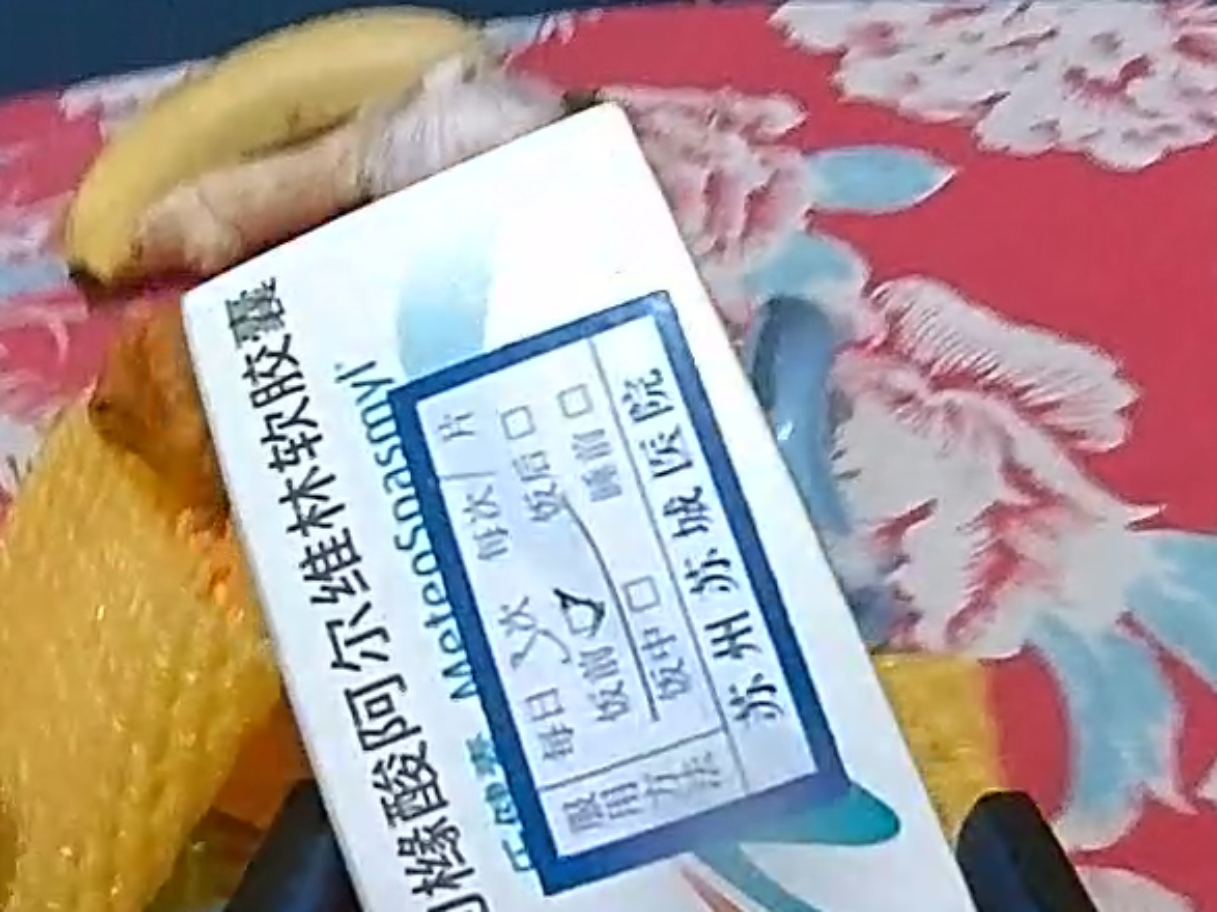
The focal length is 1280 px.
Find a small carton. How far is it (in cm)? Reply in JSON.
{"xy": [614, 774], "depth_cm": 10.6}
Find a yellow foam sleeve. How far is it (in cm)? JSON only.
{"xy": [96, 680], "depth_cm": 18.3}
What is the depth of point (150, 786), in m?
0.173
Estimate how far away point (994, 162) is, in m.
0.320
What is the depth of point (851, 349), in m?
0.275
